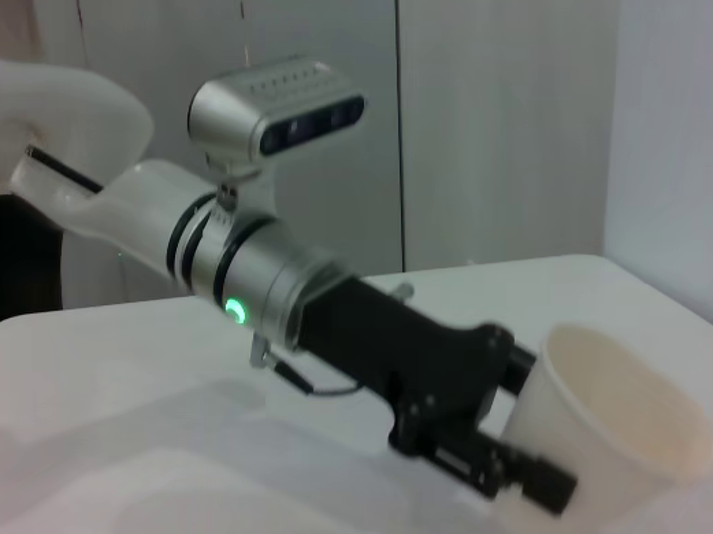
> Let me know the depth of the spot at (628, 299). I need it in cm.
80.2cm
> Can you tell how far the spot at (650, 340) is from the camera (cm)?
71.6cm
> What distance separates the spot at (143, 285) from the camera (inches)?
80.3in
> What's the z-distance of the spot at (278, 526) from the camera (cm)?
49.6cm
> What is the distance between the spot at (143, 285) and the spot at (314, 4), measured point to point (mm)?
787mm
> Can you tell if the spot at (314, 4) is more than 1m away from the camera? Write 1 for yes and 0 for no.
1
